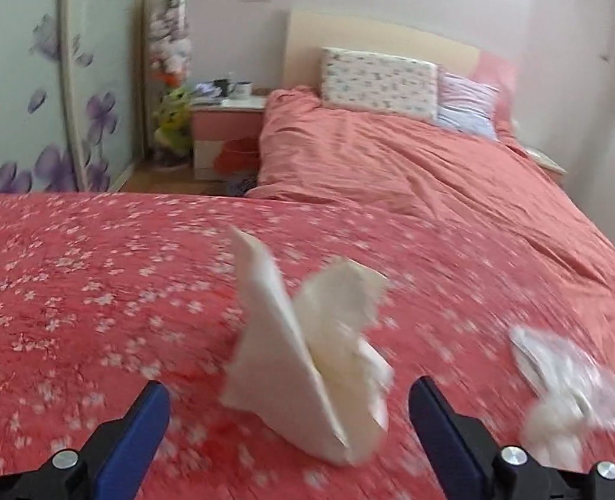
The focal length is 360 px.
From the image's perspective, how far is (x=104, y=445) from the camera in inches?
2.70

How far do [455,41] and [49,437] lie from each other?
99.35 inches

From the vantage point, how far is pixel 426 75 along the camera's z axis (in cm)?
189.4

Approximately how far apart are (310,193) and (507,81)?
1967 millimetres

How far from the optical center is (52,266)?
0.810 ft

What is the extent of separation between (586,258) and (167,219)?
1283 millimetres

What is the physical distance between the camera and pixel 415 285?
0.289 m

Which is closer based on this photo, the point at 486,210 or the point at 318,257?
the point at 318,257

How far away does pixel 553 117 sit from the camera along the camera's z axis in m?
2.223

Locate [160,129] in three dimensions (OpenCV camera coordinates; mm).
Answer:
(-894, -764, 2040)

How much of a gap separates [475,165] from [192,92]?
1.550 meters

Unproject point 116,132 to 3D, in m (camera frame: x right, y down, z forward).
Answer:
(-1.067, -0.695, 1.794)

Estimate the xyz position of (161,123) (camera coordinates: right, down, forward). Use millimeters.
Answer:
(-879, -794, 2017)

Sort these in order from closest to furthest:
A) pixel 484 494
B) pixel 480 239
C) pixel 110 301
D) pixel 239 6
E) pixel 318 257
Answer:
pixel 484 494
pixel 110 301
pixel 318 257
pixel 480 239
pixel 239 6

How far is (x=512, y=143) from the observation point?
1.965 m

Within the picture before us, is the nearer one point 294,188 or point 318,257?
point 318,257

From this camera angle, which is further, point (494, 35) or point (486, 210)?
point (494, 35)

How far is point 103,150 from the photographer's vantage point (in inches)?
65.94

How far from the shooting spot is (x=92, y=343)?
195 mm

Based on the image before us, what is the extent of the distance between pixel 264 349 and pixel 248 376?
1.9 cm

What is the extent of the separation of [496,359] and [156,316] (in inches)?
9.50

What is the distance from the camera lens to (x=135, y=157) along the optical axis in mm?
2139

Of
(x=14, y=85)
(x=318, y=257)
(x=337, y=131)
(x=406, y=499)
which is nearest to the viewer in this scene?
(x=406, y=499)
